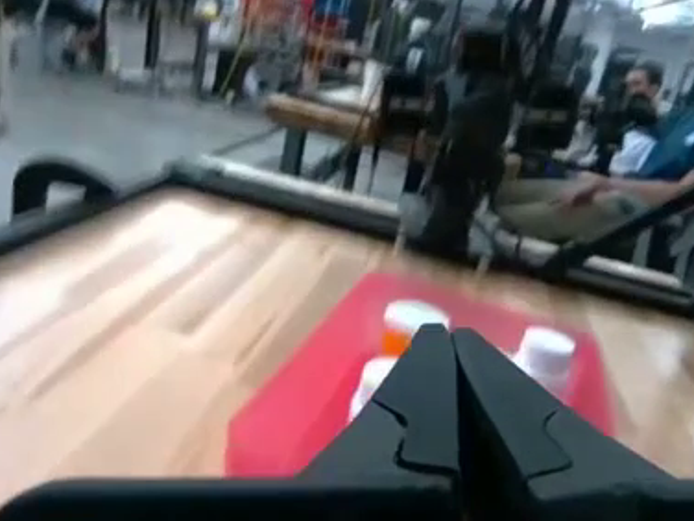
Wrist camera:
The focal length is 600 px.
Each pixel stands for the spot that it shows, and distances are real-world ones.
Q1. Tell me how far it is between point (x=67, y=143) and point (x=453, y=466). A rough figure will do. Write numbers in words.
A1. Four thousand six millimetres

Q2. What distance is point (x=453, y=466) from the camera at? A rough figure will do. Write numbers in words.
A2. Sixty-one millimetres

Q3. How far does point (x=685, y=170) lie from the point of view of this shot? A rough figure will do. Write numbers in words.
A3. One thousand seven hundred two millimetres

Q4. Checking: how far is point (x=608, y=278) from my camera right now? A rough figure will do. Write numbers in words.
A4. Seven hundred thirty-six millimetres

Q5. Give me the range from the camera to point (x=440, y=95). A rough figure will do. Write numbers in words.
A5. Five hundred sixty-five millimetres

